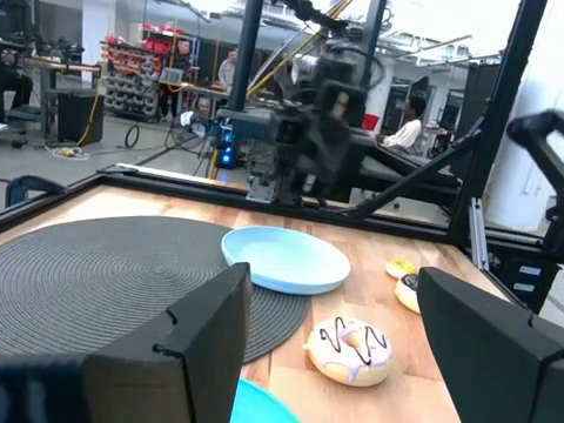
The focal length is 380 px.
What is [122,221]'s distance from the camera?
59.4 centimetres

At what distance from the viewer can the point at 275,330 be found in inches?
15.66

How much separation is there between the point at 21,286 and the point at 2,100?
4.347 metres

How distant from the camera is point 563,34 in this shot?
3198 millimetres

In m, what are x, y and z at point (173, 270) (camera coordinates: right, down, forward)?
(-0.135, 0.074, 0.485)

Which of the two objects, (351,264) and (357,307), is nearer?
(357,307)

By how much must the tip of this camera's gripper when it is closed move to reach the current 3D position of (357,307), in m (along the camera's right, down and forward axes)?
(0.080, 0.101, 0.368)

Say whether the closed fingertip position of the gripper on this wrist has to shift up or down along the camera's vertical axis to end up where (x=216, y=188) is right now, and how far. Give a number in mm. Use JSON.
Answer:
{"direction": "up", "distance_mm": 68}

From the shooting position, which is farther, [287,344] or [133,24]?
[133,24]

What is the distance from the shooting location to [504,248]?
797 millimetres

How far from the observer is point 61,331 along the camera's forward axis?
34.6 cm

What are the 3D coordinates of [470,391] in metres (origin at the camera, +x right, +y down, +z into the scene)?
(0.040, 0.039, 0.078)

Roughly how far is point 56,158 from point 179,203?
10.948 ft

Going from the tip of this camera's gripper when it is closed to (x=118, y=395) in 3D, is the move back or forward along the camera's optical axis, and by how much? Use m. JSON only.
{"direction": "back", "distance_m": 0.068}

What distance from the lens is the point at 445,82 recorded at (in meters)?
4.207

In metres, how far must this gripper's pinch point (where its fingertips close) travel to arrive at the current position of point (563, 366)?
0.060

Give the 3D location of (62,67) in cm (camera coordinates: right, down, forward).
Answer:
(-217.2, -143.0, 390.7)

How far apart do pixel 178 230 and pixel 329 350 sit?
1.096ft

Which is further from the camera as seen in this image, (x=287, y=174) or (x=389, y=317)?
(x=287, y=174)

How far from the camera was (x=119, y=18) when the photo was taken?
455.4 cm

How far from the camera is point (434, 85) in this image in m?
4.241

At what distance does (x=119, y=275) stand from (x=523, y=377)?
0.458 meters

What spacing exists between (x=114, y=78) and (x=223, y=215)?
4627 millimetres

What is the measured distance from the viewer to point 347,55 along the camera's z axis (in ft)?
1.716

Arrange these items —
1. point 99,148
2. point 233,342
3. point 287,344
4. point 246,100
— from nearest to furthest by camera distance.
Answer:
point 233,342
point 287,344
point 246,100
point 99,148

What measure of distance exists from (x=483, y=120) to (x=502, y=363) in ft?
2.549

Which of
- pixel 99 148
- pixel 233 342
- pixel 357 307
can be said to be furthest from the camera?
pixel 99 148
